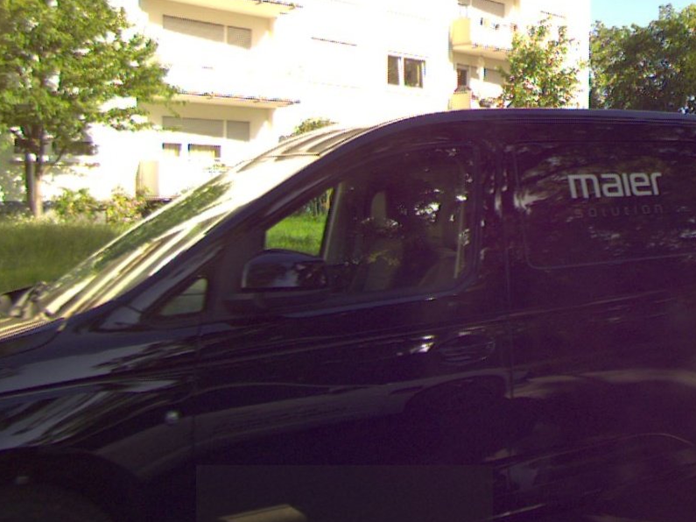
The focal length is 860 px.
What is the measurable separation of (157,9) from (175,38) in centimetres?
94

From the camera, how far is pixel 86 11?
19002 mm

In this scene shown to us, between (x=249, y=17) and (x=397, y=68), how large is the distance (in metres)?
6.22

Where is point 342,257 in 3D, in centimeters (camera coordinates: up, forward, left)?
(2, 451, 1)

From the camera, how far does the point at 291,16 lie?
27.9m

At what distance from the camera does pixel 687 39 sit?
41.8m

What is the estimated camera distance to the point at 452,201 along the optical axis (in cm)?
313

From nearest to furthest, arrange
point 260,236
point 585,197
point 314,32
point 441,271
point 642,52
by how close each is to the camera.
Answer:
point 260,236 → point 441,271 → point 585,197 → point 314,32 → point 642,52

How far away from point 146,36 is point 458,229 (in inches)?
735

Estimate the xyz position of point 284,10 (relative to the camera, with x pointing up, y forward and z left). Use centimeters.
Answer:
(769, 2769, 198)

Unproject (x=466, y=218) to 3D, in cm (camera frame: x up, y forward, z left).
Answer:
(15, 323, -45)

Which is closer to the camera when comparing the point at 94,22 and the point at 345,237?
the point at 345,237

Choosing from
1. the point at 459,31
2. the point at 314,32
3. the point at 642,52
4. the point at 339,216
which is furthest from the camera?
the point at 642,52

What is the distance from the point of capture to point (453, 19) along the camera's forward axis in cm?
3216

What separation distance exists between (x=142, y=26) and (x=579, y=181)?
19.5m

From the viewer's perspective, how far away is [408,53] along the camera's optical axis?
34.0m

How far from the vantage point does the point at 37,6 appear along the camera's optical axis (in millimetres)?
18510

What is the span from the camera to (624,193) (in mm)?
3361

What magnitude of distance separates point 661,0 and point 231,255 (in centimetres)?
4659

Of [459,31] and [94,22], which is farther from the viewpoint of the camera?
[459,31]

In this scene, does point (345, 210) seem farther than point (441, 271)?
Yes

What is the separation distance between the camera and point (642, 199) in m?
3.40

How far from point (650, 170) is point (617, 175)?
0.17 m
